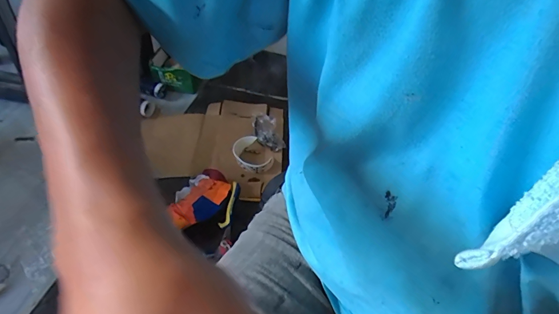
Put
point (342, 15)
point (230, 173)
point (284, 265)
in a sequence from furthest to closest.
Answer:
1. point (230, 173)
2. point (284, 265)
3. point (342, 15)

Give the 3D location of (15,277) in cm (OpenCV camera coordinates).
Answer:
(-54.2, 24.7, 70.2)

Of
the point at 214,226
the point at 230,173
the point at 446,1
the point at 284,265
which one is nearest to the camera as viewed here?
the point at 446,1

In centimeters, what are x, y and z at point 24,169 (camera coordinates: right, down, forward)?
(-68.0, 3.4, 91.3)

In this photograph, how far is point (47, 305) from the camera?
0.681 metres

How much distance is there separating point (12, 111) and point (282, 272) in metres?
1.081

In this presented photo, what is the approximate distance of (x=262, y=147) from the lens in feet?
3.053

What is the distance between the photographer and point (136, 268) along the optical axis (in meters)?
0.118

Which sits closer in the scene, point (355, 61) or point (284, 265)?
point (355, 61)

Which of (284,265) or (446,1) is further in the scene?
(284,265)

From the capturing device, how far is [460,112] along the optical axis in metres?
0.200

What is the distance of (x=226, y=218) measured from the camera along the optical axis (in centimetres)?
74.1

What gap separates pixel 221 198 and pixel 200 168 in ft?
0.508

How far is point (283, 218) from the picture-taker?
395mm

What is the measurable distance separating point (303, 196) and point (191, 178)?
0.540m

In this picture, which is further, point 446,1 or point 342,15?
point 342,15

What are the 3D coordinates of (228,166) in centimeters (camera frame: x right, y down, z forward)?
(-13.3, 2.6, 89.8)

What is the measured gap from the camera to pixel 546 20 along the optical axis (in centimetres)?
15.1

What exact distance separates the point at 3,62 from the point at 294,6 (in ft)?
4.525

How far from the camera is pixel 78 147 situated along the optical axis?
149mm

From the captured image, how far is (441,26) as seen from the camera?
0.574 ft

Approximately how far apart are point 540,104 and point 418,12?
0.075 metres

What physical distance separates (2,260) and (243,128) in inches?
24.64
